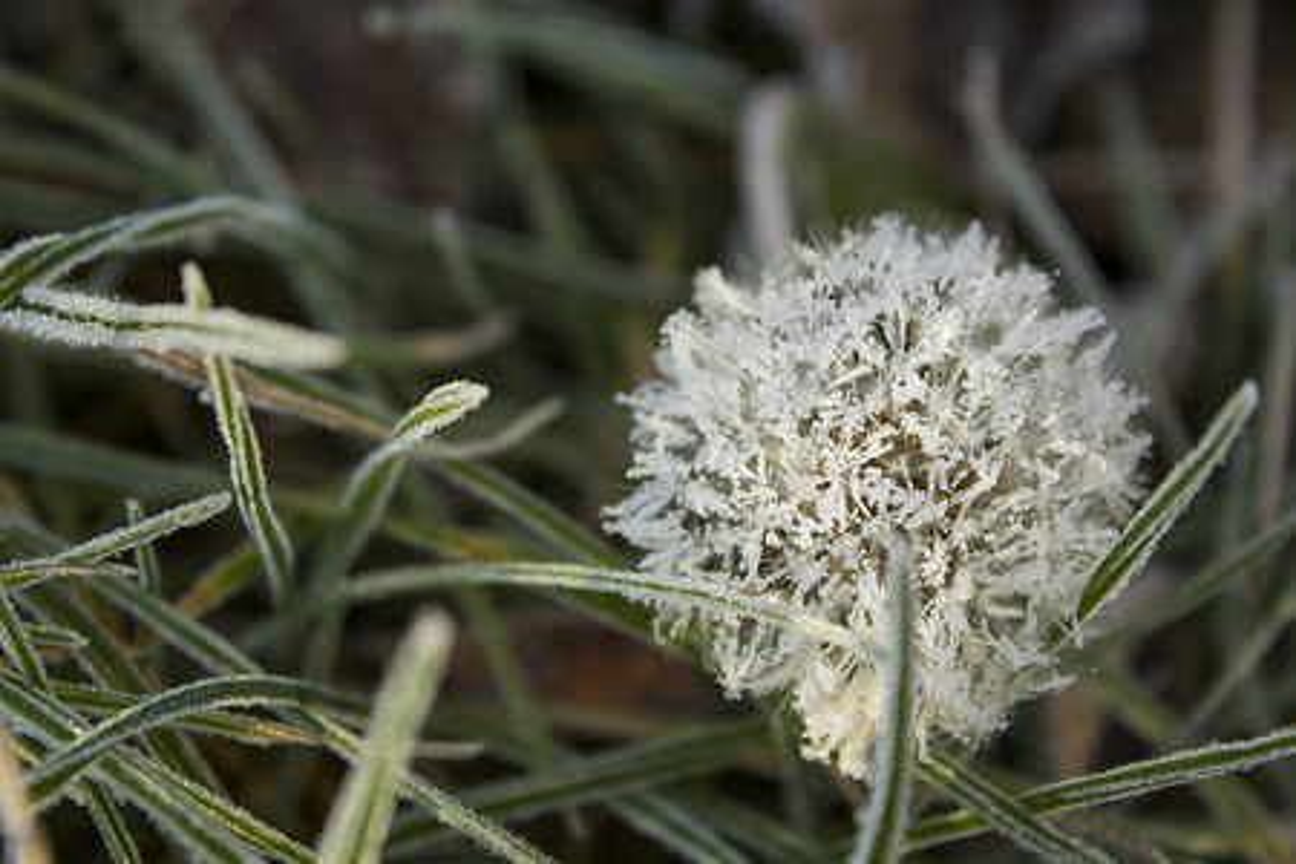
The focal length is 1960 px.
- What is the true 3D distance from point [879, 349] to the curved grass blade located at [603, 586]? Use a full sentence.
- The Euclidean distance from point [879, 349] to the curved grass blade located at [603, 586] measures 0.024 m.
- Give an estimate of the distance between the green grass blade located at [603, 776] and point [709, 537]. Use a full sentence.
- Taking depth into account, the green grass blade located at [603, 776] and point [709, 537] are 0.029 m apart.
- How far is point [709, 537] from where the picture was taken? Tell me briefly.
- Point [709, 537] appears at a camera distance of 0.132 m.
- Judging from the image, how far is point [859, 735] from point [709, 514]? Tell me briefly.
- The 3D distance between point [859, 735] and point [709, 514] comes to 0.018 m.
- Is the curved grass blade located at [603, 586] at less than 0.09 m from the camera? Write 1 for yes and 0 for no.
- 0
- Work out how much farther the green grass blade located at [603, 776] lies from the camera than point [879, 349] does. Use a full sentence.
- The distance from the camera to the green grass blade located at [603, 776] exceeds that to point [879, 349] by 0.020 m.
